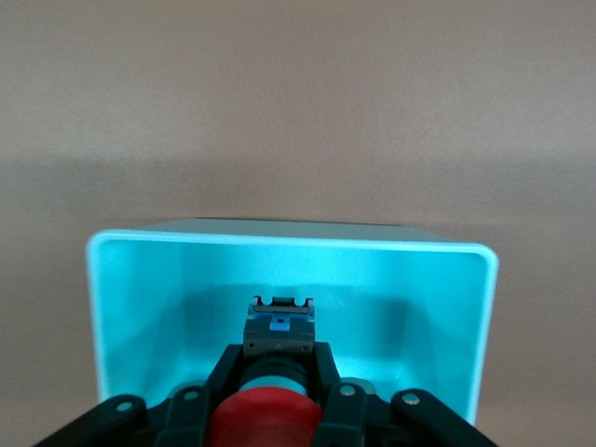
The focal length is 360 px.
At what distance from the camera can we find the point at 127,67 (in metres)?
0.181

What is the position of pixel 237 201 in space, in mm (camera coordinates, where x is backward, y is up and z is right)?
(-194, 14, -34)

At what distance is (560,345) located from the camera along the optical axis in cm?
21.0

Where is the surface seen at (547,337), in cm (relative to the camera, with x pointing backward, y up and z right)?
(-20.9, -6.4, 14.4)

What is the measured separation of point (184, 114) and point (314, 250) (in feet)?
0.323

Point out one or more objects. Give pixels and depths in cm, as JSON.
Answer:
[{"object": "red button", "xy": [264, 422], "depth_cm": 10.1}, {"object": "cyan bin", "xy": [289, 239], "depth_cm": 12.9}]

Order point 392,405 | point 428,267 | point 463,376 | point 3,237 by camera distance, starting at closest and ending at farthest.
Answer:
point 392,405
point 463,376
point 428,267
point 3,237

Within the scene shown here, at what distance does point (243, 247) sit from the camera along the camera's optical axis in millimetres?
197

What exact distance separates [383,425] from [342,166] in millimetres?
124

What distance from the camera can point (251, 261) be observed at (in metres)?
0.199

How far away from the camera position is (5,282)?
0.202 m

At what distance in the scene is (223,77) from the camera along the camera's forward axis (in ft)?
0.598

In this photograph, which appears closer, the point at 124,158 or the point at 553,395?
the point at 124,158

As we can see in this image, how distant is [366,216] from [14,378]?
0.746ft

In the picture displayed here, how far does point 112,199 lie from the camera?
193 millimetres

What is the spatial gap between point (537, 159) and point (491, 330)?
0.323ft

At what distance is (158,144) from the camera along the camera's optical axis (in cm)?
18.8
